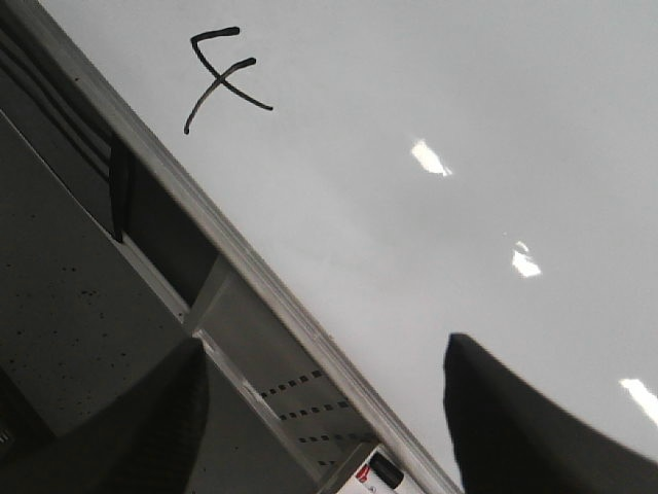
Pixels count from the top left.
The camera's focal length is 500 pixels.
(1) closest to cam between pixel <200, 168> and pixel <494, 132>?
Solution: pixel <494, 132>
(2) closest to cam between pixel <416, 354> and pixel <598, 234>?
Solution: pixel <598, 234>
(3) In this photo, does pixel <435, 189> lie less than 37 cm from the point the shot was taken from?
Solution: yes
